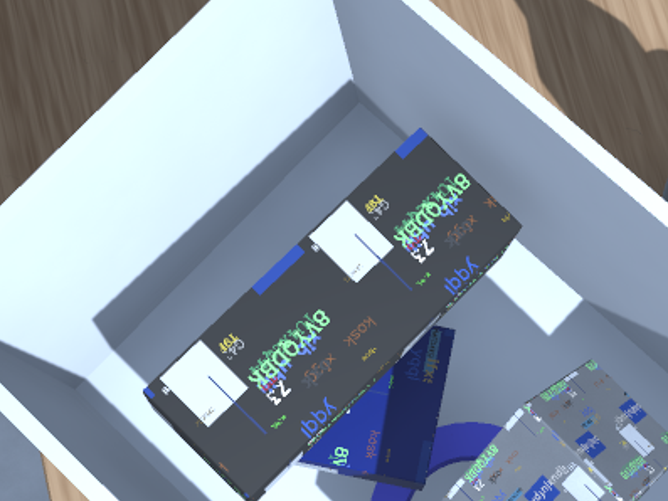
Can you tell if point (601, 429) is more than 900 millimetres away from the camera? Yes or no?
No.
Can you tell if point (133, 399) is more than 500 millimetres away from the camera? Yes or no?
Yes.
Can you tell if point (160, 493) is more than 1700 millimetres away from the camera? Yes or no?
No.
Can you tell if point (369, 148) is more than 410 millimetres away from the camera? Yes or no?
Yes.
Can you tell if point (142, 93) is more than 1200 millimetres away from the camera? Yes or no?
No.
